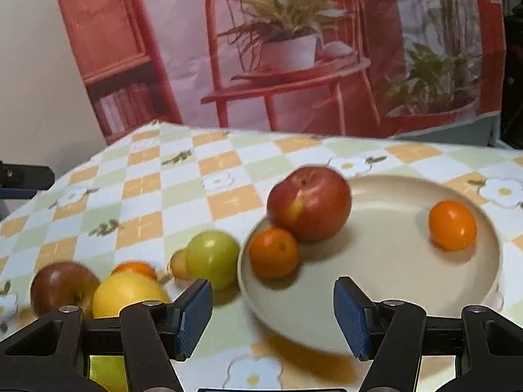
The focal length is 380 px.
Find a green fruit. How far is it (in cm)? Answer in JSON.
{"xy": [213, 251], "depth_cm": 27.8}
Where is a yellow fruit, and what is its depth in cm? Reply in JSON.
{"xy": [126, 294], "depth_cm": 23.8}
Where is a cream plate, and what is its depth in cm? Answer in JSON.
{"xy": [392, 197], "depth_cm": 33.2}
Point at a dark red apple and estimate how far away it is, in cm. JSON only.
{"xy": [63, 287], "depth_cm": 24.6}
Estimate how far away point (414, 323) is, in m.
0.084
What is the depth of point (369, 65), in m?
0.968
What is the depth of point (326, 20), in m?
0.887
